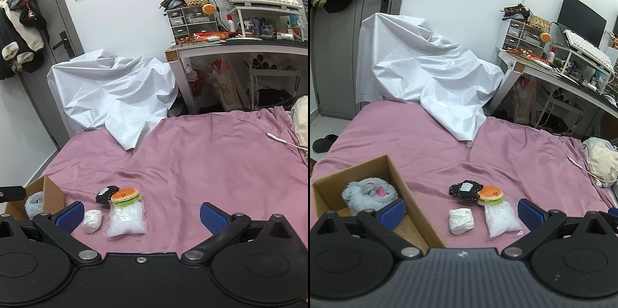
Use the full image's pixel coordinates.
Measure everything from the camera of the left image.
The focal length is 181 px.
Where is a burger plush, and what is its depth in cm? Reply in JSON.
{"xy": [125, 196], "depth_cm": 34.4}
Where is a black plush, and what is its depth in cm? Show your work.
Location: (105, 197)
Opposite edges: (99, 203), (113, 185)
Size in pixels = √((113 - 99)² + (203 - 185)²) = 23 px
True size ≈ 4.9 cm
Distance from the camera = focal length × true size / size in pixels = 181 × 4.9 / 23 = 38.6 cm
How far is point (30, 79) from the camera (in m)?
1.248
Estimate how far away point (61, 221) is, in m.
0.092
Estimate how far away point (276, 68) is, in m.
0.604
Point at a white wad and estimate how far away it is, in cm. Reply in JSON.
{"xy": [92, 220], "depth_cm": 33.0}
